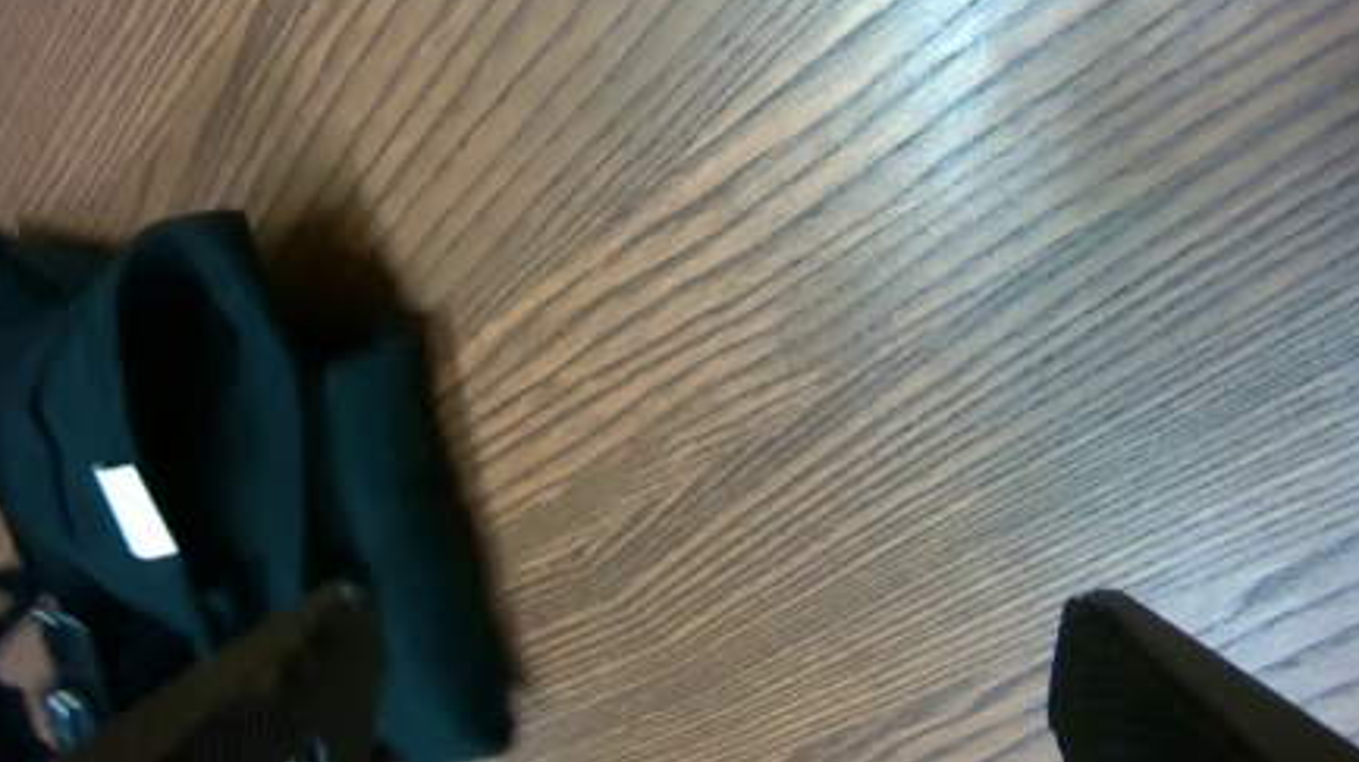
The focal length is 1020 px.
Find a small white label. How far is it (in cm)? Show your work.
Position in the image: (145, 537)
Edges: (116, 469), (157, 557)
Size in the image = √((157 − 116)² + (557 − 469)²) = 97 px
Actual size ≈ 3.0 cm
Distance = focal length × actual size / size in the image = 1020 × 3.0 / 97 = 31.5 cm
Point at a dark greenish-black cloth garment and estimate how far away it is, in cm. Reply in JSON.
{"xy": [133, 362], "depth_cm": 30.3}
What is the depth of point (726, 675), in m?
0.319
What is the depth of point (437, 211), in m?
0.305
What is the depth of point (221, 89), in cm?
32.4
